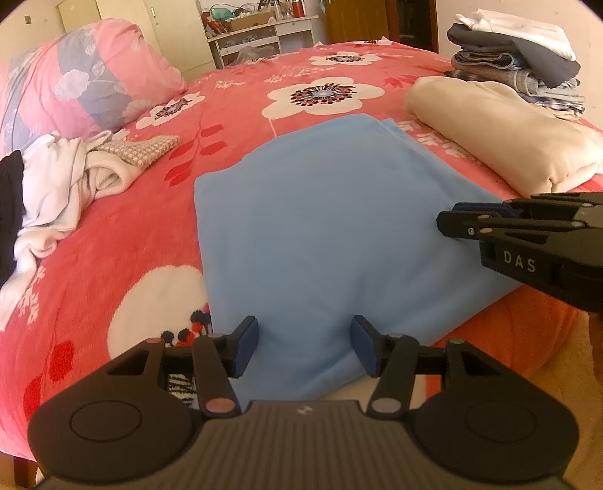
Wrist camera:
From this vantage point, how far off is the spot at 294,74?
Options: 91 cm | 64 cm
64 cm
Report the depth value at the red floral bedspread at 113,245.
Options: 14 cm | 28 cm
28 cm
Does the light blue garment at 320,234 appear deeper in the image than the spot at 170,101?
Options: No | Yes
No
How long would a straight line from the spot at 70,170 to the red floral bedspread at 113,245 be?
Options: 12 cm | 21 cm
21 cm
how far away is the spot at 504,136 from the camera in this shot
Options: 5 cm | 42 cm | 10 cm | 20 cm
20 cm
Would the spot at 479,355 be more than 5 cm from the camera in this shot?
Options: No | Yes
Yes
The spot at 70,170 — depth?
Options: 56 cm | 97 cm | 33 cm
33 cm
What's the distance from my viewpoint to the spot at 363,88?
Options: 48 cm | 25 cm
48 cm
